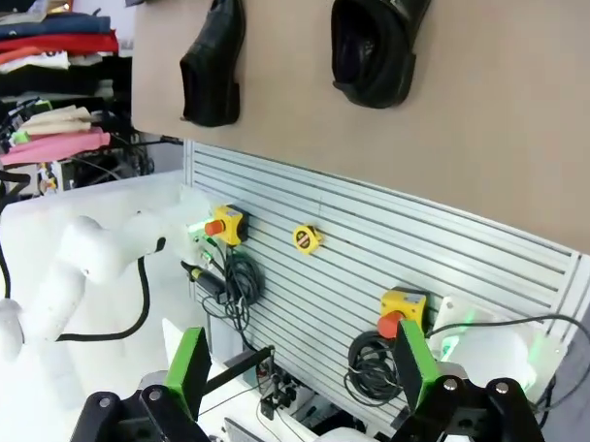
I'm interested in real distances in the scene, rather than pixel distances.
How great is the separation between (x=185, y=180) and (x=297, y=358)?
614mm

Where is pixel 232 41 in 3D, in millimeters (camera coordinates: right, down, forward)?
(-106, -307, 541)

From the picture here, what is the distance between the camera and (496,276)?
0.498 meters

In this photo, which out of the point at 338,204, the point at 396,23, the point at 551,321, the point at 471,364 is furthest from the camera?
the point at 338,204

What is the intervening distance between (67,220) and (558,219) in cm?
200.5

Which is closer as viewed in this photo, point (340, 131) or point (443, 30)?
point (443, 30)

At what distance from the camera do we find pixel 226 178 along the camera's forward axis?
35.81 inches

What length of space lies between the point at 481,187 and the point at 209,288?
0.834 meters

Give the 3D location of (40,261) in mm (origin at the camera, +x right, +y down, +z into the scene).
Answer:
(-1368, 205, 1537)

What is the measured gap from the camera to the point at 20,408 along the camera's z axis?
60.85 inches

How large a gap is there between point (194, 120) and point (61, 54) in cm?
132.0

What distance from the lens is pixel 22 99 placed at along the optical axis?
1260 mm

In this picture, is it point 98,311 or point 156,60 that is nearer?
point 156,60

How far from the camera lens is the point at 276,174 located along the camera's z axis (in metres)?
0.785

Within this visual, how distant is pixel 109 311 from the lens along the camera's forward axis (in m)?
1.969

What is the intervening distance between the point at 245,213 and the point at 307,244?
0.218 metres

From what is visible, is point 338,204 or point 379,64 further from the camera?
point 338,204

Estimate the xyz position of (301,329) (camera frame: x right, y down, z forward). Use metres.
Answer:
(0.016, 0.268, 0.847)

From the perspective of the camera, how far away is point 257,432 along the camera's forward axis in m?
0.941

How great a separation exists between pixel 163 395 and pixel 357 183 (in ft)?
1.927

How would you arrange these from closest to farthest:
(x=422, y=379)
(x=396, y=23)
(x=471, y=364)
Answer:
(x=422, y=379), (x=396, y=23), (x=471, y=364)

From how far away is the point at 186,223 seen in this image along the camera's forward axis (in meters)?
0.906

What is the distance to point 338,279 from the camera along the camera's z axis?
0.730m
